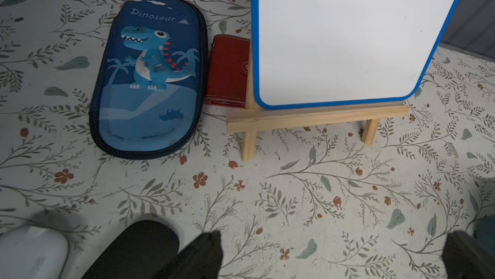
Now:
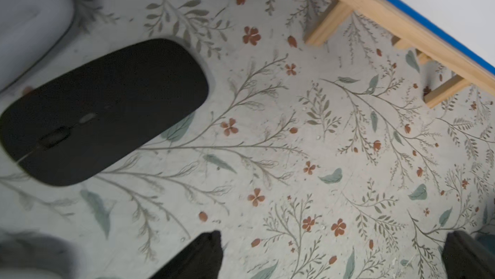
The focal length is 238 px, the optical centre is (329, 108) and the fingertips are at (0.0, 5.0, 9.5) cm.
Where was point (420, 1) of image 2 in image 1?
[295, 97]
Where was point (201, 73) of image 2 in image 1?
[170, 231]
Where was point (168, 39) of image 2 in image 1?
[138, 221]
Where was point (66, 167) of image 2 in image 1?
out of view
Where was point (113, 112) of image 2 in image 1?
out of view
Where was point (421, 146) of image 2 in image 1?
[379, 178]
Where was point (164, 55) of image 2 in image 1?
[138, 234]
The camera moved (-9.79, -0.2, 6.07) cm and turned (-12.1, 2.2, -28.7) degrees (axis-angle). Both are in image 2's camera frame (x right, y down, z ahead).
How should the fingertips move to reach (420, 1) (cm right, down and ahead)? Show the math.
Match in image 1: (295, 97)
Lens distortion: small
Corrected for the turn = (295, 97) rotated by (12.1, -2.2, 28.7) degrees = (307, 29)
Shift in x = 307 - 420 = -113 px
Pixels from centre = 307 - 329 = -22 px
Depth = (focal length * move right - pixels from centre * move ahead) / shift = (238 * (-9.79) - (-22) * 6.07) / (-113) = (-2330.02 - (-133.54)) / (-113) = -2196.48 / (-113) = 19.4 cm
Right of the camera ~ 7.5 cm
Down from the camera ~ -8.2 cm
Offset = (right, down, depth) - fingertips = (7.5, -8.2, 19.4) - (0.0, 5.0, 9.5) = (7.5, -13.2, 9.9) cm
Is that point where the fingertips would close? no
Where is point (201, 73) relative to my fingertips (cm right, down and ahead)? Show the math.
Match in image 1: (170, 231)
Lens distortion: small
Corrected for the turn = (170, 231) rotated by (12.1, -2.2, 28.7) degrees = (137, 88)
Shift in x = 137 - 201 = -64 px
Pixels from centre = 137 - 329 = -192 px
Depth = (focal length * move right - pixels from centre * move ahead) / shift = (238 * (-9.79) - (-192) * 6.07) / (-64) = (-2330.02 - (-1165.44)) / (-64) = -1164.58 / (-64) = 18.2 cm
Right of the camera ~ -9.9 cm
Down from the camera ~ -2.5 cm
Offset = (right, down, depth) - fingertips = (-9.9, -2.5, 18.2) - (0.0, 5.0, 9.5) = (-9.9, -7.5, 8.7) cm
Is that point where the fingertips would close? no
